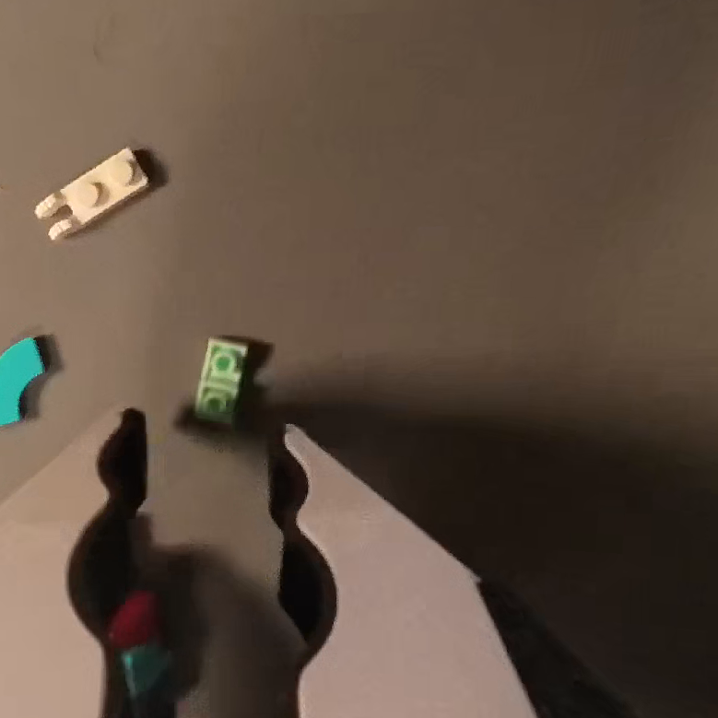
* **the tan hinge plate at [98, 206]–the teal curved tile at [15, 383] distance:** 1.6 inches
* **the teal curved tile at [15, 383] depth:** 5.8 inches
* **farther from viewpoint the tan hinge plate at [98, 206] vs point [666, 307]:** Point [666, 307]
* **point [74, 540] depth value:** 3.6 inches
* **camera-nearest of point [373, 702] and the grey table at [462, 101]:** Point [373, 702]
